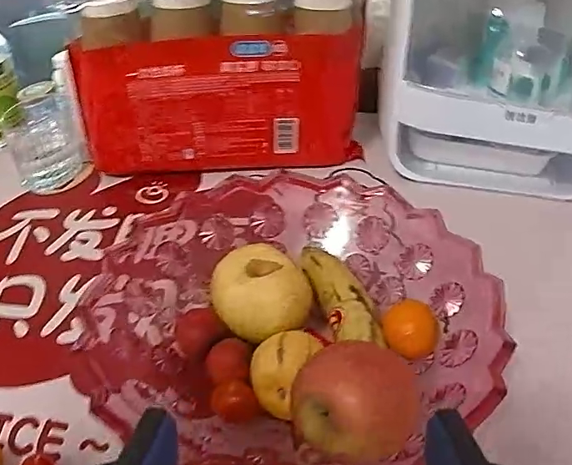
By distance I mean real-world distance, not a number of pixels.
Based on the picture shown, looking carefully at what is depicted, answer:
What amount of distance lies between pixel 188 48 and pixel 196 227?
0.174 m

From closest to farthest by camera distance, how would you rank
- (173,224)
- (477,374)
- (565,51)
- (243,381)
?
(477,374) < (243,381) < (173,224) < (565,51)

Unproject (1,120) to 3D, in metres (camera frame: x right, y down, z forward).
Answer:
(-0.367, -0.152, 0.576)

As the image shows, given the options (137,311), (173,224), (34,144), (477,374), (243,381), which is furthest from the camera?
(34,144)

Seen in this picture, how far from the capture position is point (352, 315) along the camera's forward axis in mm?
329

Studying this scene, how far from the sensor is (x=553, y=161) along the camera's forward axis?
48.5 cm

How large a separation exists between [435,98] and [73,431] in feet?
1.319

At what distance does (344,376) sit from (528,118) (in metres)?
0.324

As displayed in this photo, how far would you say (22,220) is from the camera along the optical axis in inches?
19.03

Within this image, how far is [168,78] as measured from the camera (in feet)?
1.494

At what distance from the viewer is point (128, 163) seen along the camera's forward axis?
0.517 meters

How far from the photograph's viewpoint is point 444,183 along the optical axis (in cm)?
51.8

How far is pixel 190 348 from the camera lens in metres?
0.324

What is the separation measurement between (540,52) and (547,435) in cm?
33.8

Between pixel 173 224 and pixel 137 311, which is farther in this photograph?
pixel 173 224

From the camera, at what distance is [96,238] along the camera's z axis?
18.02 inches

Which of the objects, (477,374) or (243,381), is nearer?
(477,374)

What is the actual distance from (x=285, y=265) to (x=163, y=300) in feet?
0.300

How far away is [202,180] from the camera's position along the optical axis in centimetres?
52.7

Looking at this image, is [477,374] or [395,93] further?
[395,93]

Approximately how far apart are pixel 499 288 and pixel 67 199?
1.396ft

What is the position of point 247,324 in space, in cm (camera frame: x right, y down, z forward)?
(-2.5, 5.9, 32.5)

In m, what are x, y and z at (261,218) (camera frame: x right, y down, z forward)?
(-0.020, -0.011, 0.406)
